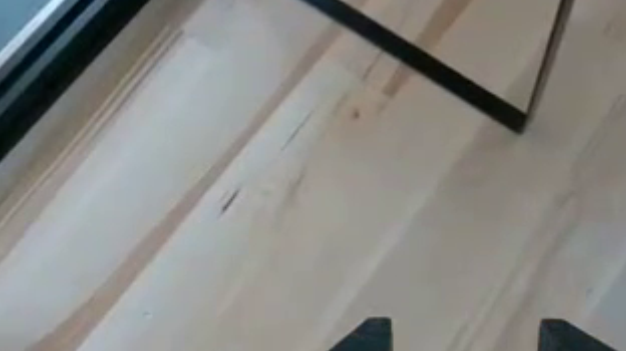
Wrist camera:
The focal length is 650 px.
- How far off is the surface at <440, 45> from whoever took this picture?
A: 23 cm
B: 33 cm
C: 16 cm
- B
- Give an estimate of the distance between the surface at <147, 277> and the surface at <33, 77>.
A: 24 cm
B: 5 cm
C: 11 cm
D: 51 cm
- C
- How far into the scene is the surface at <336, 209>, counting from the camera?
A: 18 cm
B: 31 cm
- B
- How much distance separates the camera from the surface at <41, 107>?
A: 21 cm
B: 13 cm
C: 35 cm
D: 8 cm
- C
- What's the depth of the surface at <147, 277> in this frame?
A: 16 cm
B: 31 cm
- B
- Say the depth of the surface at <165, 89>.
A: 10 cm
B: 15 cm
C: 23 cm
D: 35 cm
- D
- Give the depth of the surface at <33, 77> relative to the camera.
A: 251 cm
B: 34 cm
C: 129 cm
D: 66 cm
- B
